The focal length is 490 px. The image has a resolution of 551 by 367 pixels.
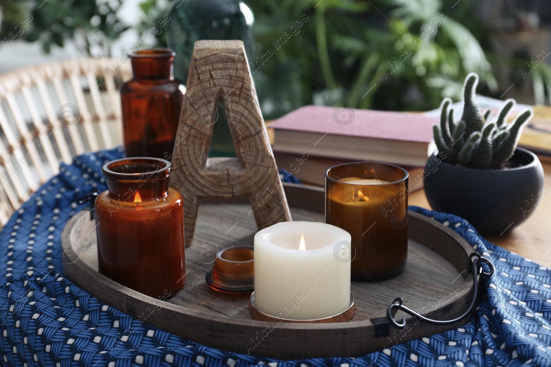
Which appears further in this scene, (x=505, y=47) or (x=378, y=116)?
(x=505, y=47)

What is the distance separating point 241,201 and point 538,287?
47 centimetres

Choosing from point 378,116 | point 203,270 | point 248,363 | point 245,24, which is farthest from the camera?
point 378,116

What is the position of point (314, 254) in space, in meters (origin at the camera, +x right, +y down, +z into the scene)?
(0.04, 0.07, 0.46)

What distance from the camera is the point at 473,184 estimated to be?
68 cm

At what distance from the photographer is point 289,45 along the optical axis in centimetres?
286

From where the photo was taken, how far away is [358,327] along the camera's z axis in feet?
1.39

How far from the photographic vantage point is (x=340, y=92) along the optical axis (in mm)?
2885

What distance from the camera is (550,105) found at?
366cm

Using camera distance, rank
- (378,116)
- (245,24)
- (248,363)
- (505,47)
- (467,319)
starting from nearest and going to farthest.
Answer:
1. (248,363)
2. (467,319)
3. (245,24)
4. (378,116)
5. (505,47)

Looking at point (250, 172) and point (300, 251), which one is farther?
point (250, 172)

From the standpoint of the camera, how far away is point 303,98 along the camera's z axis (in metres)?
2.77

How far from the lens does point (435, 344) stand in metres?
0.45

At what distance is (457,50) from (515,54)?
3.17 ft

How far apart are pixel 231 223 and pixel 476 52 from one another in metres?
2.25

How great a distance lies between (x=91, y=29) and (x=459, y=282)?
2247 millimetres

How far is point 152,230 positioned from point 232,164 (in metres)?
0.19

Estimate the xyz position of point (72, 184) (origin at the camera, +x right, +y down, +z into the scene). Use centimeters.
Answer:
(-37, 0, 88)

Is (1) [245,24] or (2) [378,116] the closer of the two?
(1) [245,24]

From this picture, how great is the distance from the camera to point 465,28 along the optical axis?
10.4ft

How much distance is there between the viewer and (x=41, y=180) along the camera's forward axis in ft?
3.93

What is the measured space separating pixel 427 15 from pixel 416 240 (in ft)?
7.67

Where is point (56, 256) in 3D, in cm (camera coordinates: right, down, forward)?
(-29, 10, 64)
